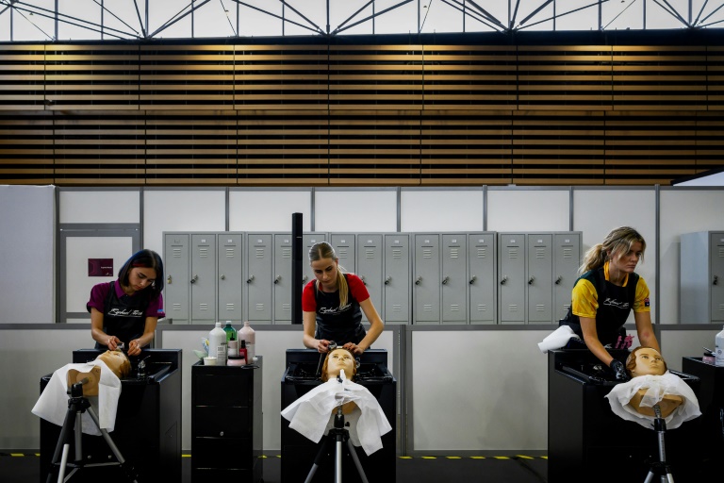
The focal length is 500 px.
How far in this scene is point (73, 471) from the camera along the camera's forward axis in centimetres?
262

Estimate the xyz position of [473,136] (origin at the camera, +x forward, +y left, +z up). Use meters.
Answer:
(6.90, -1.54, 1.45)

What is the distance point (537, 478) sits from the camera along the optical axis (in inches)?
149

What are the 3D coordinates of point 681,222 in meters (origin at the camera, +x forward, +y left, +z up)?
(5.74, -3.66, 0.22)

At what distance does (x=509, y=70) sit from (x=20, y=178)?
6926mm

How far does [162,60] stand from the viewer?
6871mm

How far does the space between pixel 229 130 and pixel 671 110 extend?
19.9 feet

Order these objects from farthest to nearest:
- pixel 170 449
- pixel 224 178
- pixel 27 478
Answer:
pixel 224 178
pixel 27 478
pixel 170 449

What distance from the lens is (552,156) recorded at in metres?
6.91

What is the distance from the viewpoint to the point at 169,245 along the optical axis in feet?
17.9

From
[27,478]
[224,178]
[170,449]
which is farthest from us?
[224,178]

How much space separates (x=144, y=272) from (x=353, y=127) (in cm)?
439

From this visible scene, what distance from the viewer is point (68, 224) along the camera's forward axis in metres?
5.79

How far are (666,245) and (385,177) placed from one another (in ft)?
11.5

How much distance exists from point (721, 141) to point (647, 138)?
1.02 meters

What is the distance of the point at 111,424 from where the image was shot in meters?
2.59

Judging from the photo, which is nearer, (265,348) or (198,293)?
(265,348)

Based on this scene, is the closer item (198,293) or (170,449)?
(170,449)

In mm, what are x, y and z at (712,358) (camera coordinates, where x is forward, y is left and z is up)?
(3367, -2354, -783)

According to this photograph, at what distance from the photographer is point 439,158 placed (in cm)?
688

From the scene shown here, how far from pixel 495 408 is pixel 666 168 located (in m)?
4.71

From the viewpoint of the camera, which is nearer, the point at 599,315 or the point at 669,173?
the point at 599,315

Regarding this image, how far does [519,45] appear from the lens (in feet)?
22.9
